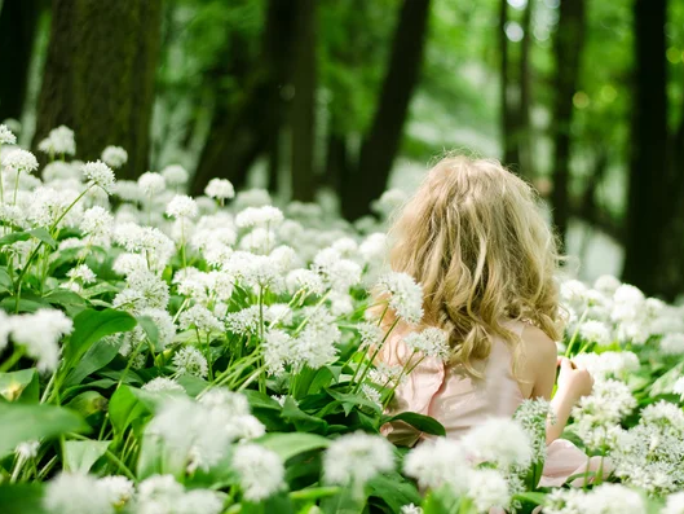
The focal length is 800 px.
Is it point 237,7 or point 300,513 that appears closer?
point 300,513

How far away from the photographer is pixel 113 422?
2.29m

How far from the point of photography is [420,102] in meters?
16.0

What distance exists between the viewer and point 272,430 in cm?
236

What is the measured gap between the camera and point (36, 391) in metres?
2.27

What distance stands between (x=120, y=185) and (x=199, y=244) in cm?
93

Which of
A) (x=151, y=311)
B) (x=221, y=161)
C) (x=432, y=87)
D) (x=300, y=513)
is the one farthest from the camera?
(x=432, y=87)

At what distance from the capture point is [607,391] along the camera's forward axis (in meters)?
2.01

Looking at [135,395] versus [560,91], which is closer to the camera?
[135,395]

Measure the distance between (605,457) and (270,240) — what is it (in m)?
1.80

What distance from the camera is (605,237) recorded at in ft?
73.0

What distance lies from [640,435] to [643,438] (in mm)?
14

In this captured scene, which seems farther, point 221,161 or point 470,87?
point 470,87

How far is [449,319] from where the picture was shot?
9.46 feet

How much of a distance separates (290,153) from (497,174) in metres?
5.24

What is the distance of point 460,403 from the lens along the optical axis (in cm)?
277

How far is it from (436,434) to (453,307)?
0.48 m

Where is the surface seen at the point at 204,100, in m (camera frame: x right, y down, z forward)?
(-1.93, -2.21, 11.33)

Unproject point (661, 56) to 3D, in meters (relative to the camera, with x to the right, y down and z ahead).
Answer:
(3.23, -2.03, 8.05)

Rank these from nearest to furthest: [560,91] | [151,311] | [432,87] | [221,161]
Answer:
[151,311] < [221,161] < [560,91] < [432,87]

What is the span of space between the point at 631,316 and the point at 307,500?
2.23m

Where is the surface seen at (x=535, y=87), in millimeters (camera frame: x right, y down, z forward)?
(4432, -3871, 18217)

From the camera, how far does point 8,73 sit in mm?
7827
